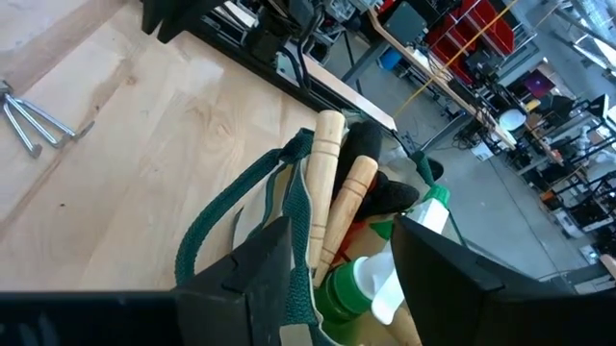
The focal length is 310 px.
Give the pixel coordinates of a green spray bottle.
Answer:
[351, 283]

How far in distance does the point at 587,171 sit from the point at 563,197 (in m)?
0.451

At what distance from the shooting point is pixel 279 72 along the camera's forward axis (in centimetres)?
48.8

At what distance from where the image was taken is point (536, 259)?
3502 mm

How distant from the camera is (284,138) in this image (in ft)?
1.410

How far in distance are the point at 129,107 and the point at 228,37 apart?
0.214 m

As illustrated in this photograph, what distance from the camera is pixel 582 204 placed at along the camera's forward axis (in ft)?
13.841

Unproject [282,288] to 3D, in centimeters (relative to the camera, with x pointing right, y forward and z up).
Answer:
(-0.8, 8.9, -3.2)

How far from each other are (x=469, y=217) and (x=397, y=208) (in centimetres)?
320.2

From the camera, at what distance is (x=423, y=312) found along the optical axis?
0.269 feet

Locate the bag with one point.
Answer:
[300, 296]

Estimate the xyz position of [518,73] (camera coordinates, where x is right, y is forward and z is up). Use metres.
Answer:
(3.092, 4.584, 1.514)

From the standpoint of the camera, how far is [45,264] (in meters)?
0.191

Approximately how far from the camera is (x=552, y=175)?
453.4 cm

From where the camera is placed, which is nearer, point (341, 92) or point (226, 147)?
point (226, 147)

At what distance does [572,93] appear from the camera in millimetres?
4317

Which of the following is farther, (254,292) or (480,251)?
(480,251)

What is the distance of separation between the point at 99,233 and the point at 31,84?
0.142 meters
